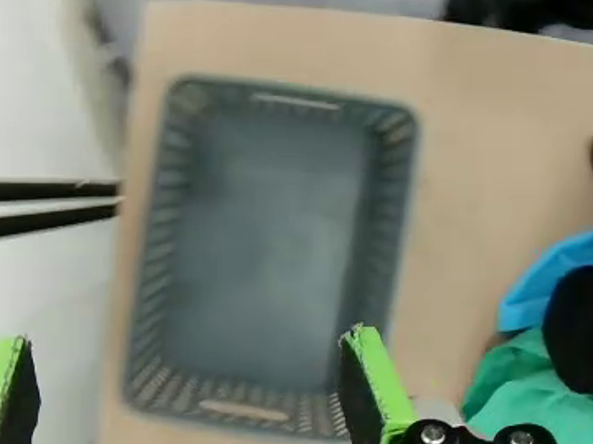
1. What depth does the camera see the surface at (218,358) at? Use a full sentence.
The estimated depth of the surface at (218,358) from the camera is 0.631 m.
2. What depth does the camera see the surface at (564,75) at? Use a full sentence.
The estimated depth of the surface at (564,75) from the camera is 0.614 m.
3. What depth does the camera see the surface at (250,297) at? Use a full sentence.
The estimated depth of the surface at (250,297) from the camera is 0.627 m.
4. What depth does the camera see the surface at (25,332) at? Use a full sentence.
The estimated depth of the surface at (25,332) from the camera is 0.915 m.
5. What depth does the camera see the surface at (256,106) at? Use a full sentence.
The estimated depth of the surface at (256,106) from the camera is 0.586 m.
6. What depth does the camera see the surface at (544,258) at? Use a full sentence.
The estimated depth of the surface at (544,258) from the camera is 0.618 m.
